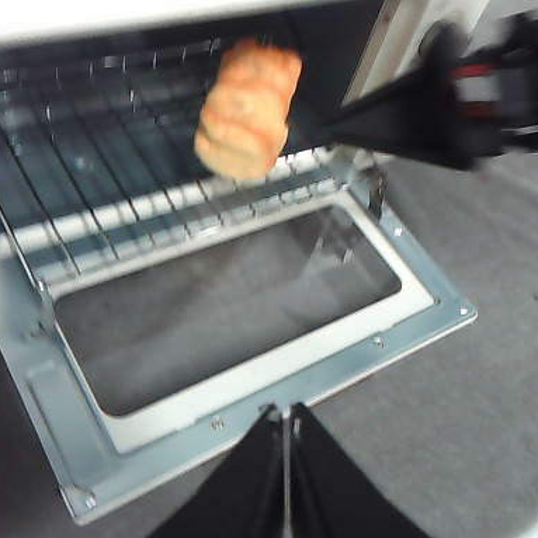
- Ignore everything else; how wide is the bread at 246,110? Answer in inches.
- 2.1in
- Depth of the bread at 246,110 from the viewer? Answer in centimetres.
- 38.9cm
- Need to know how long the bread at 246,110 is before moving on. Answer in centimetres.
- 8.6cm
